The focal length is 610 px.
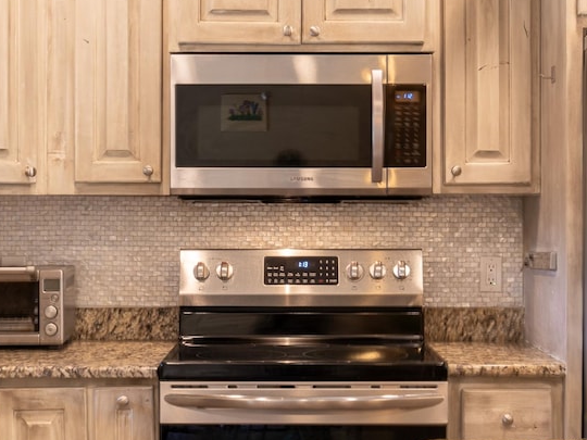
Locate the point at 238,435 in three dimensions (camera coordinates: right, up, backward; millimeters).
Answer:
(-155, -606, -1731)

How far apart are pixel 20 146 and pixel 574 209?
5.67ft

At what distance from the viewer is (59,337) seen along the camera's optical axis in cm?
200

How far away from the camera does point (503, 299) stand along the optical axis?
2247 millimetres

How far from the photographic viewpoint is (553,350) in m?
1.88

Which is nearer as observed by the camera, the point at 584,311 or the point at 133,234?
the point at 584,311

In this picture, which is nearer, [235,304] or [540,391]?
[540,391]

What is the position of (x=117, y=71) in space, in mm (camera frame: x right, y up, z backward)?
(-566, 480, -1976)

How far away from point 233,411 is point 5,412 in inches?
26.0

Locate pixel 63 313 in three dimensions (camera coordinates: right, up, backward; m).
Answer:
(-0.76, -0.31, -2.02)

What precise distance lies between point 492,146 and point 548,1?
48 centimetres

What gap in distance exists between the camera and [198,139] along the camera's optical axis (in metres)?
1.96

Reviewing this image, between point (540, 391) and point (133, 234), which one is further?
point (133, 234)

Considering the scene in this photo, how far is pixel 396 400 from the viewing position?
1718mm

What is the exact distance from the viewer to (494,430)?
5.86 ft

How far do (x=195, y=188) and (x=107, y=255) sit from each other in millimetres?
544

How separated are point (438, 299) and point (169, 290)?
100 cm

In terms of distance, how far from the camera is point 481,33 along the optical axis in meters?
1.97

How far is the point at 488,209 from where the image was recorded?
7.41 feet

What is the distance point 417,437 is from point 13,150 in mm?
1534

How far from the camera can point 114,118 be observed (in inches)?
77.9
